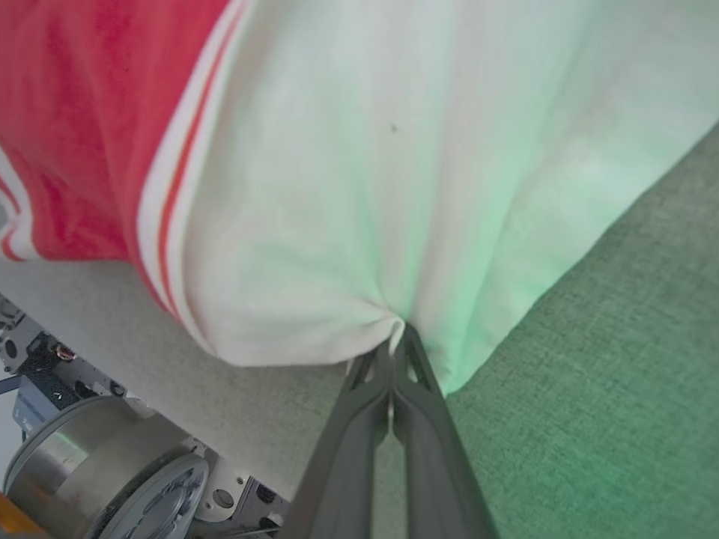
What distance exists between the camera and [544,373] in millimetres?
85

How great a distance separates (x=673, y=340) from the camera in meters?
0.074

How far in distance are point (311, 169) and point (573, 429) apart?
8.9 cm

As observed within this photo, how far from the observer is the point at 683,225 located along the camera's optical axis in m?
0.073

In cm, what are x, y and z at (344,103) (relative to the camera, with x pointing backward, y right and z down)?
(-8.5, -0.3, -3.6)

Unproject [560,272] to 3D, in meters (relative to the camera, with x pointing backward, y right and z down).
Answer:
(-0.079, 0.045, 0.001)

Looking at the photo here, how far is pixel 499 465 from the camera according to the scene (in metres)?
0.091

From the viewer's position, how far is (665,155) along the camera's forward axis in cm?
7.0

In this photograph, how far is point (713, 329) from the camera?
0.071 m

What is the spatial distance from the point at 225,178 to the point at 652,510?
130 mm

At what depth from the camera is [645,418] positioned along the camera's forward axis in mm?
77

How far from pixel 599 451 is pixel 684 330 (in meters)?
0.035

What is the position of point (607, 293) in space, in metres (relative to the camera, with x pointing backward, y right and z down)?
(-0.079, 0.056, 0.005)

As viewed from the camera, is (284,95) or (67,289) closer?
(284,95)

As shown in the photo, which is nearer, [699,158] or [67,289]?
[699,158]

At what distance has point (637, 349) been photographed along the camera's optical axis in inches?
3.04

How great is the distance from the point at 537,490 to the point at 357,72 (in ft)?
0.361

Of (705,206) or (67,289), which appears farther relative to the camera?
(67,289)

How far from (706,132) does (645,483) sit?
8.0 centimetres

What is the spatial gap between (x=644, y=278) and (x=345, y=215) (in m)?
0.069

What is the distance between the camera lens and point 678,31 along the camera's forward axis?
0.067 meters
